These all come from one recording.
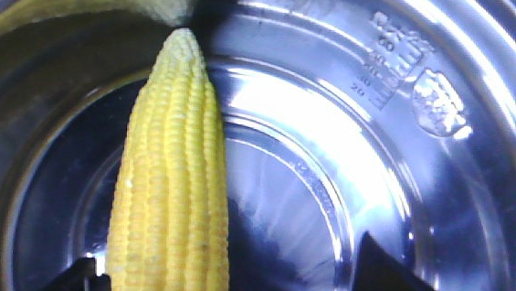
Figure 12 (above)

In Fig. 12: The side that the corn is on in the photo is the left.
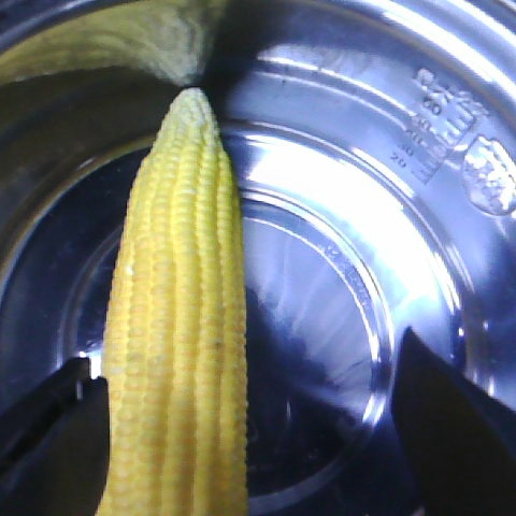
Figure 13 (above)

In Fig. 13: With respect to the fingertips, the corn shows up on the left side of the frame.
